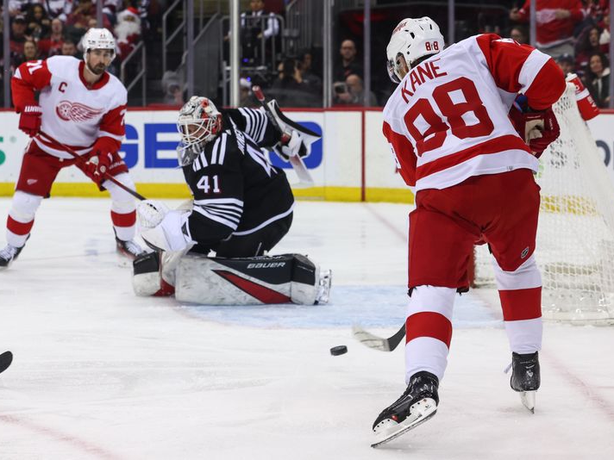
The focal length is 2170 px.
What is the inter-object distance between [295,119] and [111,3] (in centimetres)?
222

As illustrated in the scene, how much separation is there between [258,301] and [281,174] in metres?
0.60

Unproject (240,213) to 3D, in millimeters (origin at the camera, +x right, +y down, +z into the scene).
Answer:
(-232, -58, 7546)

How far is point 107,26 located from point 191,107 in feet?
32.1

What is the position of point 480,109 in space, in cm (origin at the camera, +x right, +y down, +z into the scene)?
(37, -26, 465)

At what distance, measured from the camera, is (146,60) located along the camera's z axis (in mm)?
16742

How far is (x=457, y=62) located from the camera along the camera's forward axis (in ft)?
15.2

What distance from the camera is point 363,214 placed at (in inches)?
556

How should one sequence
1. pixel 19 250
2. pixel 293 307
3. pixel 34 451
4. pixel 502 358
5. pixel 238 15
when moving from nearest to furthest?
1. pixel 34 451
2. pixel 502 358
3. pixel 293 307
4. pixel 19 250
5. pixel 238 15

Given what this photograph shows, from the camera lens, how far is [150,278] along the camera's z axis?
26.9ft

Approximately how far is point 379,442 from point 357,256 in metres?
6.11

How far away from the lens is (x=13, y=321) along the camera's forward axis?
741 centimetres

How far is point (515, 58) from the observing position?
4597 mm

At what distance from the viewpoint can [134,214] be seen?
10.4 metres

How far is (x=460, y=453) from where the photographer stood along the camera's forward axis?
14.6 ft

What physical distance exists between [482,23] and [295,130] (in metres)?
7.55

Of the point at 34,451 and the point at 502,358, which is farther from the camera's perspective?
the point at 502,358

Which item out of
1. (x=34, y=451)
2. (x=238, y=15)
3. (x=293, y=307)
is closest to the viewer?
(x=34, y=451)

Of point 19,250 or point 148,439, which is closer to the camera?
point 148,439

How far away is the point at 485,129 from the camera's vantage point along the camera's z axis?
4667 mm

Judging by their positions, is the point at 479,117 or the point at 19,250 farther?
the point at 19,250

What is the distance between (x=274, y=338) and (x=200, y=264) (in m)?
1.13

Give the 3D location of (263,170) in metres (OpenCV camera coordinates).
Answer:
(-0.16, -0.22, 7.93)
